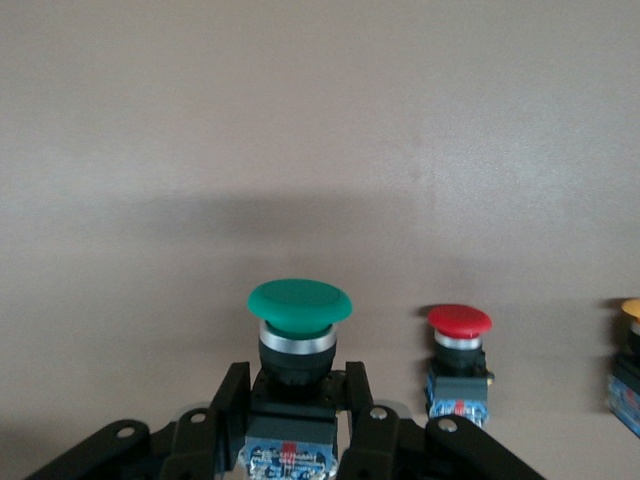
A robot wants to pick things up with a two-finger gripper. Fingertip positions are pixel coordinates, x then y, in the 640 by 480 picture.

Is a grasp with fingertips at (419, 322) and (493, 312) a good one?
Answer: Yes

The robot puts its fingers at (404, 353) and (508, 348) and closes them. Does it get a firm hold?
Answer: Yes

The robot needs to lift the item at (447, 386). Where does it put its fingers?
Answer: [[411, 353], [503, 357]]

